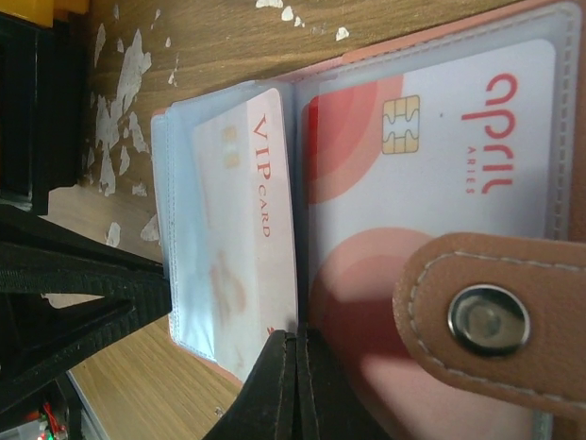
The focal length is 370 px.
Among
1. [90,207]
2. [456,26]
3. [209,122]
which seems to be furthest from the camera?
[90,207]

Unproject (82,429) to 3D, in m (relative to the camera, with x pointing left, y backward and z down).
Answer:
(0.187, -0.323, 0.186)

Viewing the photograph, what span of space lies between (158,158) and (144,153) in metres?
0.046

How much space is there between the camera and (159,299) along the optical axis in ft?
0.488

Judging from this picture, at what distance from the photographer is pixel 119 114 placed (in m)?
0.209

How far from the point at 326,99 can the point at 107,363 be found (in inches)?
10.01

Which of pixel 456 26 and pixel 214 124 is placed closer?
pixel 456 26

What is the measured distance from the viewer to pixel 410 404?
0.080 m

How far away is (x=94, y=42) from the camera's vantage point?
23.1 cm

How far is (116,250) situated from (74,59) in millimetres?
155

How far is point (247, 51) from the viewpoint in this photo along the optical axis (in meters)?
0.123

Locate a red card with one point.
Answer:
[434,156]

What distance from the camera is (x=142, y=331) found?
0.672 ft

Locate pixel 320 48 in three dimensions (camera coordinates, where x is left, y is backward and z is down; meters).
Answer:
(-0.007, -0.100, -0.046)

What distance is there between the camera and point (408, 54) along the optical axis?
0.254 feet

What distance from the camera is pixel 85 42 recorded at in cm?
24.4

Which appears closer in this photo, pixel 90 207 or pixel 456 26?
pixel 456 26

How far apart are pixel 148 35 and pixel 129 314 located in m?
0.129
